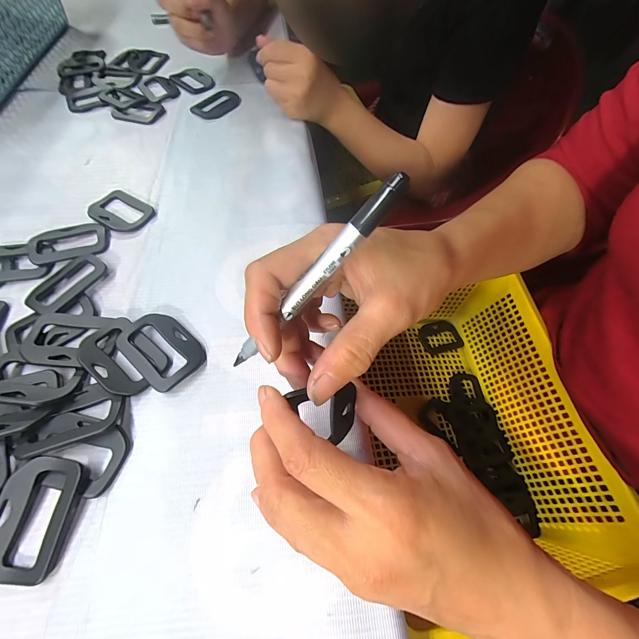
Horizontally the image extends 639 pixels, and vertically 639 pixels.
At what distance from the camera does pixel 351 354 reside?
0.465 ft

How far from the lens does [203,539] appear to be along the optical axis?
0.580 ft

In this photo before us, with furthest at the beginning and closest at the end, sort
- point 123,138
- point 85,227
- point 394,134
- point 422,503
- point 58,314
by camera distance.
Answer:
point 394,134
point 123,138
point 85,227
point 58,314
point 422,503

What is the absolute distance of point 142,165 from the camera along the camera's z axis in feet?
1.14

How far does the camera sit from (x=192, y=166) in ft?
1.13

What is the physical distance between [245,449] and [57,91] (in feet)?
1.75

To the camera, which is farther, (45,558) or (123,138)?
(123,138)

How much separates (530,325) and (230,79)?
0.49 metres

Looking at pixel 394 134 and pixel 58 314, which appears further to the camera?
pixel 394 134

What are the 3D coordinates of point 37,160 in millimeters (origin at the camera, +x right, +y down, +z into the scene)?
(-311, -175, 351)

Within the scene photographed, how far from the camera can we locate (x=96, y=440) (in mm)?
201

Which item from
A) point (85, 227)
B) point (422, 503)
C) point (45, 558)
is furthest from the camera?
point (85, 227)

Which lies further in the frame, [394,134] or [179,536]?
[394,134]

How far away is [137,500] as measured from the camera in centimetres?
18.8

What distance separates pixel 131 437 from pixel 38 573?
7.4 centimetres

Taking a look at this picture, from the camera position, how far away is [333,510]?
123mm

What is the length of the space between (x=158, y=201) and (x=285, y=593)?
0.33 m

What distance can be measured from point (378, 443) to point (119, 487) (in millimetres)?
158

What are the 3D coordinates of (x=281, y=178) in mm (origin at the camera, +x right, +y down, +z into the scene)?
(-39, -146, 329)

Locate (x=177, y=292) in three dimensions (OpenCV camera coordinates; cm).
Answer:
(-11.8, -2.2, 26.4)

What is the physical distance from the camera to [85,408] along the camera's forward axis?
21.4 centimetres

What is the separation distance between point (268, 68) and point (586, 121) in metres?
0.31

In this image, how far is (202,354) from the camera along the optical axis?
23.2 cm
